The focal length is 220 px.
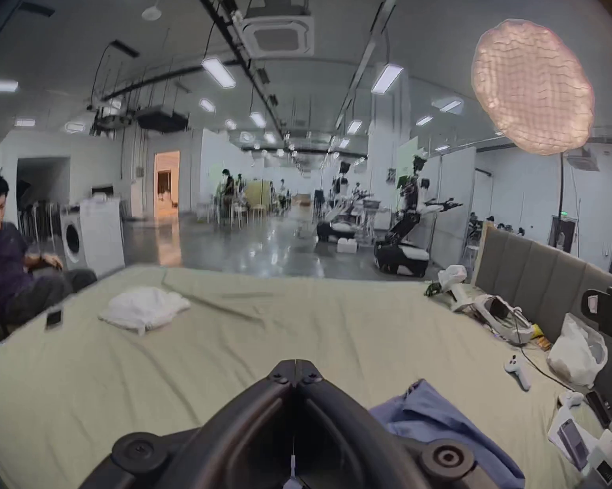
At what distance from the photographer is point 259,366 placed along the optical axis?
1.426ft

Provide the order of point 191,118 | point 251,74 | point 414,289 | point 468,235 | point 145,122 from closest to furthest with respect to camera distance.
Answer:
point 414,289 < point 468,235 < point 251,74 < point 145,122 < point 191,118

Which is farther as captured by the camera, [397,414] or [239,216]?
[239,216]

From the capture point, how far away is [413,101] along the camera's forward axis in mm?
5481

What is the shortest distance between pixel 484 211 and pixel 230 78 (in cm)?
917.3

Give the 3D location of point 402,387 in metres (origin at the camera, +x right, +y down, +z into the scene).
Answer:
(0.214, 0.304, 0.386)

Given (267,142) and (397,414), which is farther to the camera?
(267,142)

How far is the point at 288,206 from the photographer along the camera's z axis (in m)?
6.934

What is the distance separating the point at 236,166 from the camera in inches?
275.66

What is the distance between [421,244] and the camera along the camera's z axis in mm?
3644

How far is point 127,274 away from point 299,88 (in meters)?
7.356

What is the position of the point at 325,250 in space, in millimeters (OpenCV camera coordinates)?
(311, 86, 3585)

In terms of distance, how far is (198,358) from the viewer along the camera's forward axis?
427 millimetres

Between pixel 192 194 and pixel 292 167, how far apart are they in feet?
10.967

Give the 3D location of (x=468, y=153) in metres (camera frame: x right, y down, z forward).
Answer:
(2.072, -1.225, 2.240)

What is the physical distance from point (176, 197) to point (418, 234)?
687.3 centimetres

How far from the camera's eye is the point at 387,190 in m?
5.594

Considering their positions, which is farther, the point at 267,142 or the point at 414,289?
the point at 267,142

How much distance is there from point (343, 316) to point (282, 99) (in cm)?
796.0

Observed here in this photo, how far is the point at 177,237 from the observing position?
12.952ft

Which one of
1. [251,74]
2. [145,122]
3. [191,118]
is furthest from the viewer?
[191,118]

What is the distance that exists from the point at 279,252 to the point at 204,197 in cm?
446.4

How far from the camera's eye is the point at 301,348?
511 millimetres
